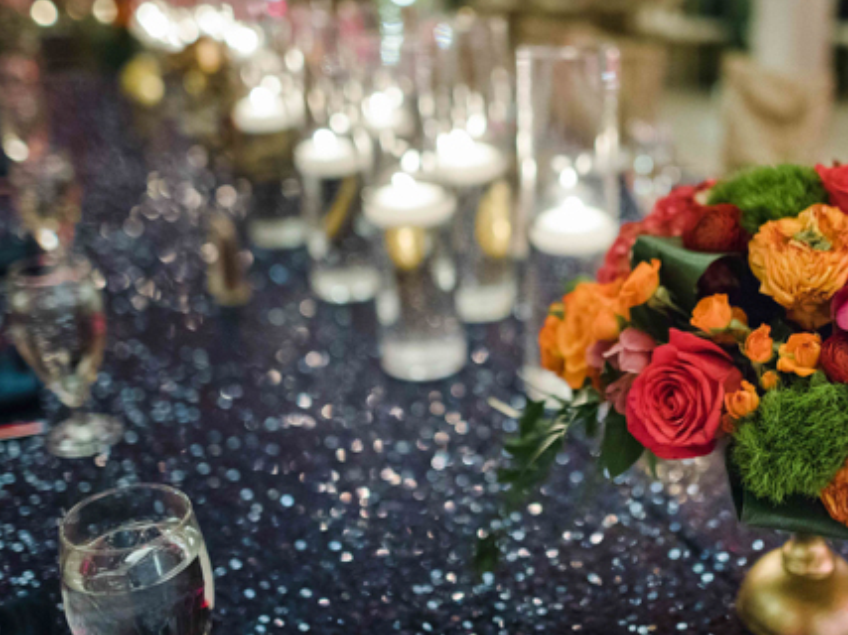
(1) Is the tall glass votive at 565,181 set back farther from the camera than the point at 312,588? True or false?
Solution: True.
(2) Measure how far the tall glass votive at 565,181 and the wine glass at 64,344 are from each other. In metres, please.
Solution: 0.432
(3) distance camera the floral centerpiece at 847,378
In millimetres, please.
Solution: 708
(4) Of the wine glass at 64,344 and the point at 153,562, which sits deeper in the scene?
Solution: wine glass at 64,344
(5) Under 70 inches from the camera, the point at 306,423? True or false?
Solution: True.
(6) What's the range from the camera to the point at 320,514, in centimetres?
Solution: 93.8
